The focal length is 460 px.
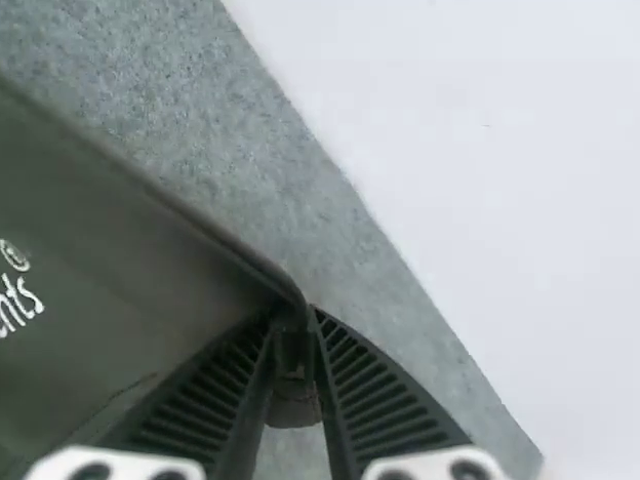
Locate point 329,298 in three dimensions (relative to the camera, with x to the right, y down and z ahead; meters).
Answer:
(0.007, 0.045, 0.352)

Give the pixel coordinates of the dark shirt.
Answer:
(107, 261)

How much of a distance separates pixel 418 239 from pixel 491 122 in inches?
4.88

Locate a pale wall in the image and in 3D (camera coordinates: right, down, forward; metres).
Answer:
(485, 148), at (0.109, -0.060, 0.302)

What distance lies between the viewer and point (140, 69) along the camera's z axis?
0.899 ft

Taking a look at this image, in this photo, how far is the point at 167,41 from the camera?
287 mm

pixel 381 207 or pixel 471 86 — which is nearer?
pixel 471 86

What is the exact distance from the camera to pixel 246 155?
31.6cm

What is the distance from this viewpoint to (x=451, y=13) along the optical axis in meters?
0.26

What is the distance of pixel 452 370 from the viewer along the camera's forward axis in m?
0.45

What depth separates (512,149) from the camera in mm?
294

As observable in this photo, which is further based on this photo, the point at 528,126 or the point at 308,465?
the point at 308,465

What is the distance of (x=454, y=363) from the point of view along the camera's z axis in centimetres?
44.8

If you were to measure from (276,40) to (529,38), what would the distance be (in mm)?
163

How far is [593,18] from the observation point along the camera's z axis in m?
0.23

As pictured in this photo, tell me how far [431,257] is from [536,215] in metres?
0.10

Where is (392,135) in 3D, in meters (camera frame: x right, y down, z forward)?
(0.052, -0.075, 0.330)

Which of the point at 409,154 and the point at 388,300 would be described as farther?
the point at 388,300

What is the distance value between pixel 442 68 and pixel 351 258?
0.16m
